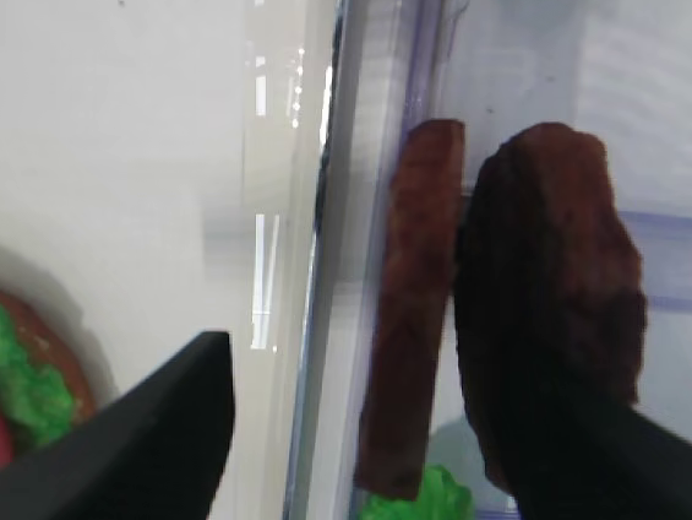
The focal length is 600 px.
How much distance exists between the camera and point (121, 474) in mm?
72

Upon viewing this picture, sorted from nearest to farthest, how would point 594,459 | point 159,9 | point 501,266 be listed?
point 594,459 < point 501,266 < point 159,9

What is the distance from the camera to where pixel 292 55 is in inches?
6.98

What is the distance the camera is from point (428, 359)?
11.2 centimetres

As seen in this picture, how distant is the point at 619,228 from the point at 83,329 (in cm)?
16.9

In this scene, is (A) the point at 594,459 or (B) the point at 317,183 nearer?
(A) the point at 594,459

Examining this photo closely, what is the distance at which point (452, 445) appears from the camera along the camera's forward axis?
22.9 centimetres

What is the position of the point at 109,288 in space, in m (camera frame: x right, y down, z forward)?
(-0.077, 0.009, 0.200)

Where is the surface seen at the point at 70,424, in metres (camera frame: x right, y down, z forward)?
(-0.086, 0.051, 0.192)

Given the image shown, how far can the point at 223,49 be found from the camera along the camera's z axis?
0.18 m

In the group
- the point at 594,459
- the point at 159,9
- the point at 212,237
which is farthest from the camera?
the point at 212,237

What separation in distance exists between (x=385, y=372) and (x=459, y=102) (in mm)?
104

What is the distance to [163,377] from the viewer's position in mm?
98

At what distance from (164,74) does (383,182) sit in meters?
0.07

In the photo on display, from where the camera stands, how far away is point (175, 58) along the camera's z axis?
176 millimetres

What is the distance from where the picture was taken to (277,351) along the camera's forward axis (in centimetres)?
21.0

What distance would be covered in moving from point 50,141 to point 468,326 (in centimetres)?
13.6

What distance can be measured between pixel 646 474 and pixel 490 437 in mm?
80

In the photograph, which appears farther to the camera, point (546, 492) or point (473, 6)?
point (473, 6)

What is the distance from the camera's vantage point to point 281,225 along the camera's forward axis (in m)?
0.20

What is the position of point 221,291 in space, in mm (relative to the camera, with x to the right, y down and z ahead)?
(-42, 10, 202)

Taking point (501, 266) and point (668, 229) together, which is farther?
point (668, 229)

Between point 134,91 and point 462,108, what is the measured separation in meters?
0.10
